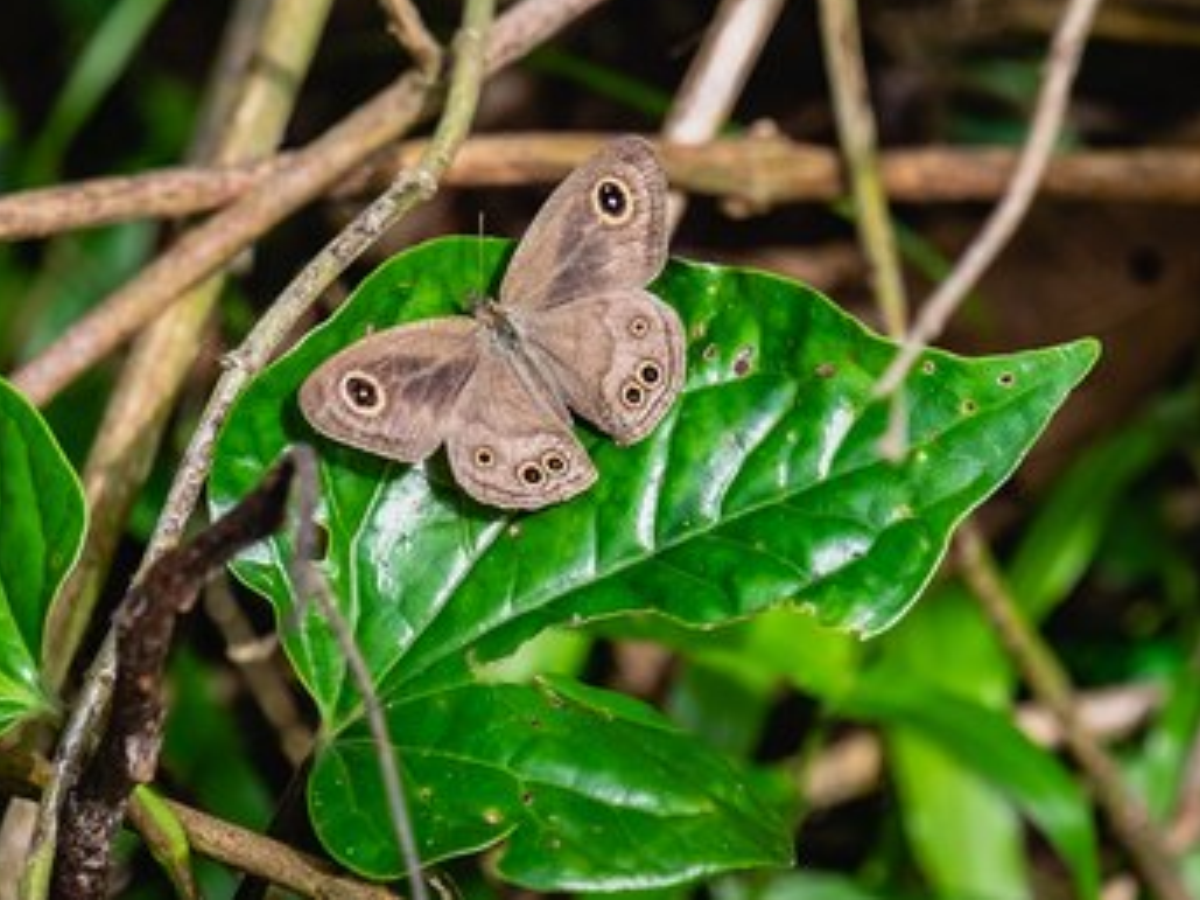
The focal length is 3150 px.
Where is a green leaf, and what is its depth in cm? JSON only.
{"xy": [634, 534], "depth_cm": 28.3}
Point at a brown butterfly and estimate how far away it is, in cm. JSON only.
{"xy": [530, 348], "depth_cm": 27.5}
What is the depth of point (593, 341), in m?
0.276
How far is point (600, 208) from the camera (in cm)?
27.6
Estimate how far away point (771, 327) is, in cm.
28.6
